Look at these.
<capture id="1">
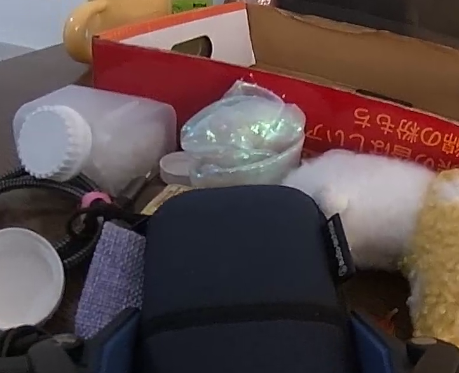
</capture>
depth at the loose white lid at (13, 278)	17 cm.
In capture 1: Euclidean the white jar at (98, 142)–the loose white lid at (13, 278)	9 cm.
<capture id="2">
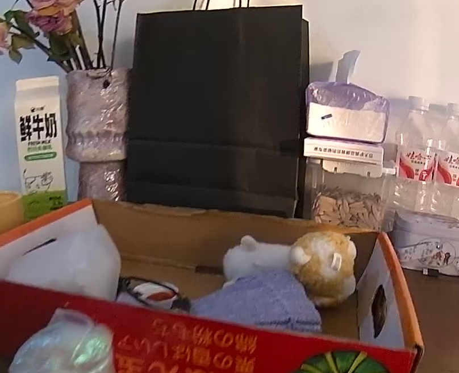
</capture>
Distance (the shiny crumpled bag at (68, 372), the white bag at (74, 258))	11 cm.
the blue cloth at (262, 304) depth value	29 cm.
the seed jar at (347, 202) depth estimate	54 cm.
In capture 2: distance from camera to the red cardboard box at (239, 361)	21 cm.
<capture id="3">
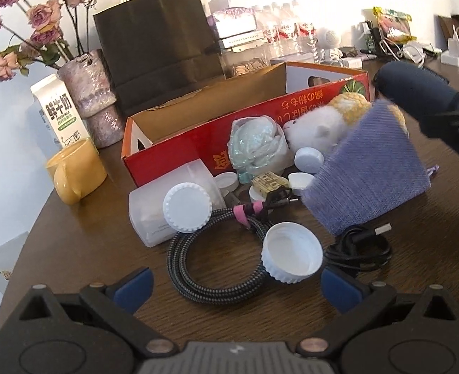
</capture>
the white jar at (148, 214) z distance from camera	22 cm.
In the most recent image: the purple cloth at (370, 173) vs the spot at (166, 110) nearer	The purple cloth at (370, 173).
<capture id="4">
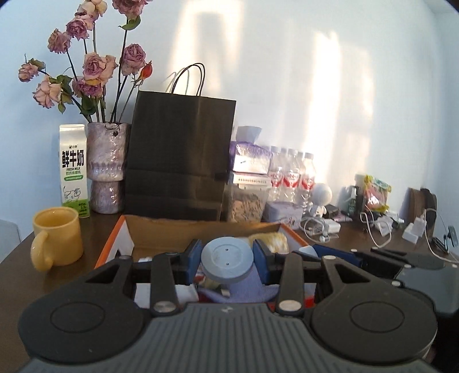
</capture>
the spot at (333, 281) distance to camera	7 cm.
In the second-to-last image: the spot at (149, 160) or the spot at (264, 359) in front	The spot at (264, 359).
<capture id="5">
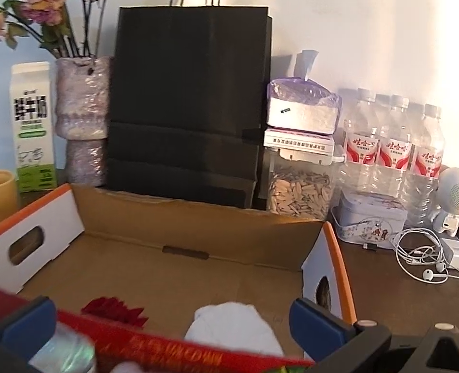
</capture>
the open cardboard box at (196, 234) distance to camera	43 cm.
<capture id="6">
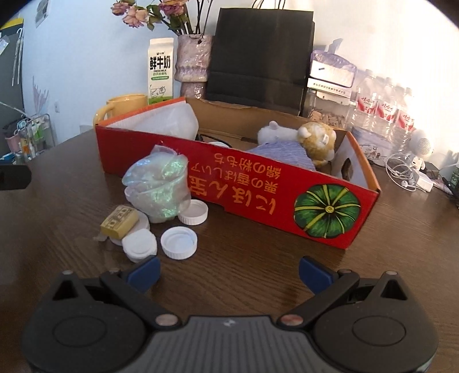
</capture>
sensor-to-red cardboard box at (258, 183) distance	18 cm.
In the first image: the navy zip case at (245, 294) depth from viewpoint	13 cm.
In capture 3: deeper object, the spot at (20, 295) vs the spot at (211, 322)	The spot at (20, 295).
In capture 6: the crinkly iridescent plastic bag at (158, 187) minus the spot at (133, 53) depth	-47 cm.
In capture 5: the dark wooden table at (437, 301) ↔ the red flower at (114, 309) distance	38 cm.
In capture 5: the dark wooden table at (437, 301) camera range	39 cm.
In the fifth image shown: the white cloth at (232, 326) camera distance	31 cm.
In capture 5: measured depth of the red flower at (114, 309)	27 cm.
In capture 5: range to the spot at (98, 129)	59 cm.
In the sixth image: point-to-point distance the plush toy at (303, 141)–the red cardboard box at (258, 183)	12 cm.
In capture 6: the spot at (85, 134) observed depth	40 cm.
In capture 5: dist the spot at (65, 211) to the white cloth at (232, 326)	25 cm.
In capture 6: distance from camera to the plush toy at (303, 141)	26 cm.
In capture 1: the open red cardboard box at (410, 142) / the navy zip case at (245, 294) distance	14 cm.
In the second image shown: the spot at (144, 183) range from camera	63 cm.
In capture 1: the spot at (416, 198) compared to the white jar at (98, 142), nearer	The spot at (416, 198).
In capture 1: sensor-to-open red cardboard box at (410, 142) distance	22 cm.
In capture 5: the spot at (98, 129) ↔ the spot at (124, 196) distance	22 cm.
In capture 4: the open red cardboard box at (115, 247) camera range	28 cm.
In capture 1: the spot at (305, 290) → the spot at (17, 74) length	44 cm.
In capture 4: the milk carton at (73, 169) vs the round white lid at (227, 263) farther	The milk carton.
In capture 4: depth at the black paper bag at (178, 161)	52 cm.
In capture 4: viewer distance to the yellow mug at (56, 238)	26 cm.
